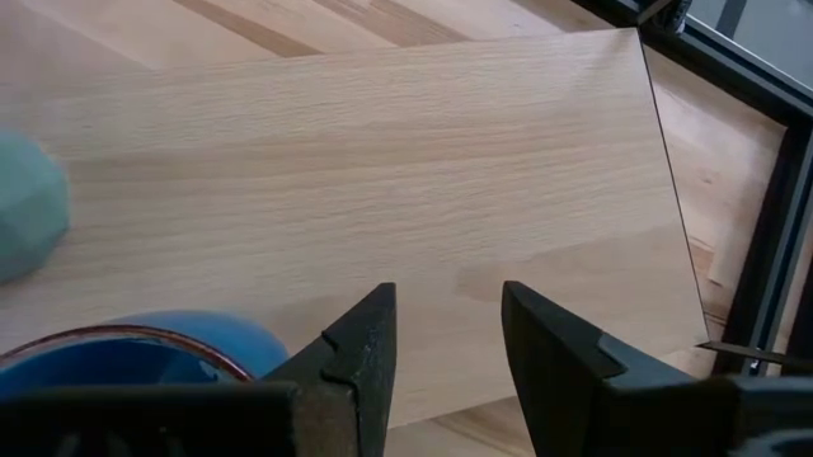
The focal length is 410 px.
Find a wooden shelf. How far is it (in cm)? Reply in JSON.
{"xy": [382, 166], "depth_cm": 21.9}
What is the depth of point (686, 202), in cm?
30.2
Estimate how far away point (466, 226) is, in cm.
22.4
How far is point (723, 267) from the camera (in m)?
0.301
